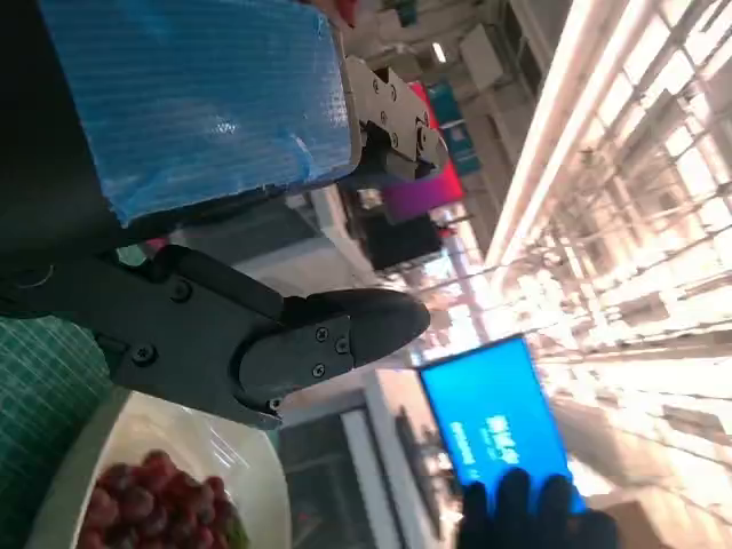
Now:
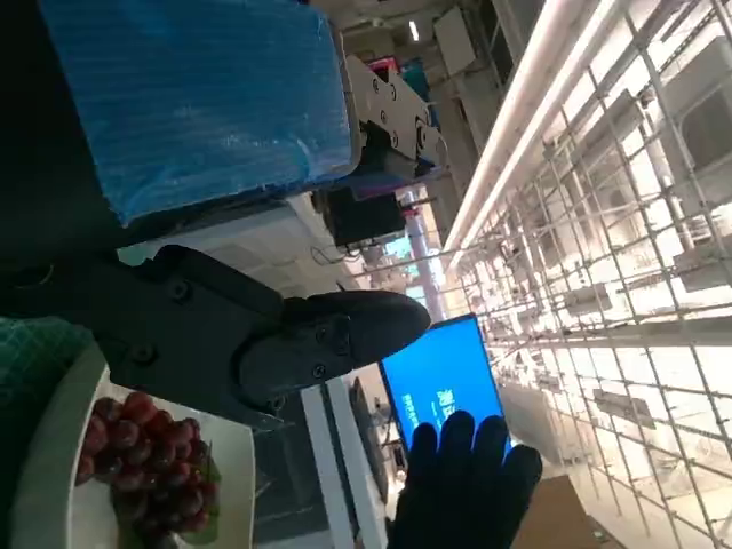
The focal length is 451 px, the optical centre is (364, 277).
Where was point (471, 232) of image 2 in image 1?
[512, 247]
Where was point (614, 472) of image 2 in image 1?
[691, 496]
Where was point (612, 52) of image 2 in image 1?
[647, 51]
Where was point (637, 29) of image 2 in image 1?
[673, 24]
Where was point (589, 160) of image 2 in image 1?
[633, 163]
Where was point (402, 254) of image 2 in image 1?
[442, 274]
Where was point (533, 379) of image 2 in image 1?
[591, 396]
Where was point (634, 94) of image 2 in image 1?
[675, 92]
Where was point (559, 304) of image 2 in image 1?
[613, 316]
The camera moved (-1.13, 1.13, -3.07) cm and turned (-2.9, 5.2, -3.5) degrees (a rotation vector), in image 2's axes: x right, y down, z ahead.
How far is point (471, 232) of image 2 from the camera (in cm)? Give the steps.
Same point in image 1: (512, 247)
Lens distortion: small
Without the rotation = (512, 247) rotated by (2.9, -5.2, 3.5) degrees = (471, 233)
Shift in y = 233 − 232 = 1 px, too small to triangulate
Estimated depth ≈ 577.9 cm
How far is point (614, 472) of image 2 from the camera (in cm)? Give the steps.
Same point in image 1: (691, 496)
Lens distortion: small
Without the rotation = (691, 496) rotated by (2.9, -5.2, 3.5) degrees = (614, 474)
Shift in y = 474 − 472 = 2 px, too small to triangulate
Estimated depth ≈ 475.5 cm
